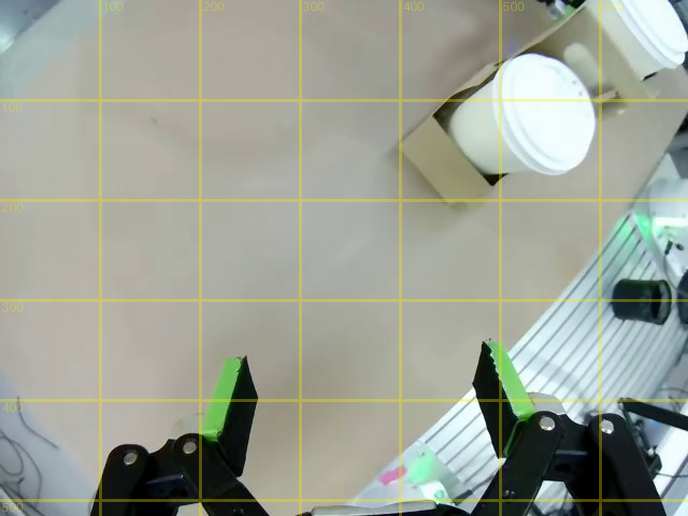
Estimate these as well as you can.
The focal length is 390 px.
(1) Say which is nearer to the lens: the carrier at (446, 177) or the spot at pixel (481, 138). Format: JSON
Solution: {"result": "spot at pixel (481, 138)"}
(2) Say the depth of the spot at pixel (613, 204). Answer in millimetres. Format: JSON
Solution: {"result_mm": 450}
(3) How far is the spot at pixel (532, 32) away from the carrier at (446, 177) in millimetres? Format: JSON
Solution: {"result_mm": 304}
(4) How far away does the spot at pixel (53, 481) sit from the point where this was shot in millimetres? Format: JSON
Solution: {"result_mm": 330}
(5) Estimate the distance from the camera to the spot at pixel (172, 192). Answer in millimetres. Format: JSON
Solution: {"result_mm": 353}
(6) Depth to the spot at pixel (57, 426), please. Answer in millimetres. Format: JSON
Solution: {"result_mm": 322}
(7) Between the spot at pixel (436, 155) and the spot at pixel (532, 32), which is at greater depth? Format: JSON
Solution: {"result": "spot at pixel (532, 32)"}
